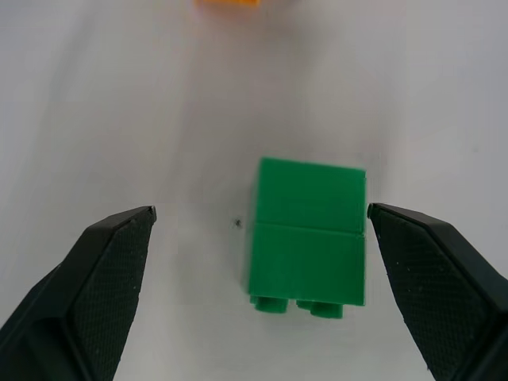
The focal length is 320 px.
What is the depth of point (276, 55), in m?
0.140
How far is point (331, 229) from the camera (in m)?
0.092
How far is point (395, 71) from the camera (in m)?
0.142
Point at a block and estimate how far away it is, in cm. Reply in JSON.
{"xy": [308, 240], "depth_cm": 9.1}
